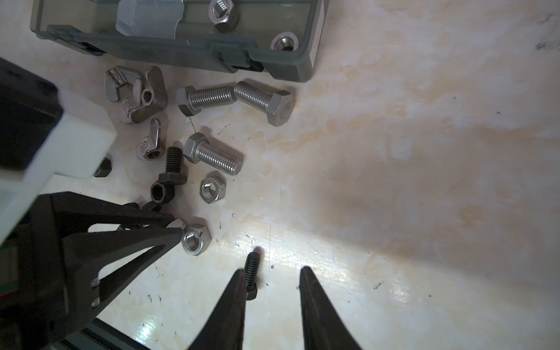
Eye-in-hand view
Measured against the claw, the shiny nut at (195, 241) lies left.
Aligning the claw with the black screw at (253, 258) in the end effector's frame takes 2cm to the left and 5cm down.
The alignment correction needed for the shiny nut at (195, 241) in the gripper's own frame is 8cm to the left and 6cm down.
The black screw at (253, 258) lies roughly 8cm from the fingertips.
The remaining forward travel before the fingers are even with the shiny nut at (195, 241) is 8cm.
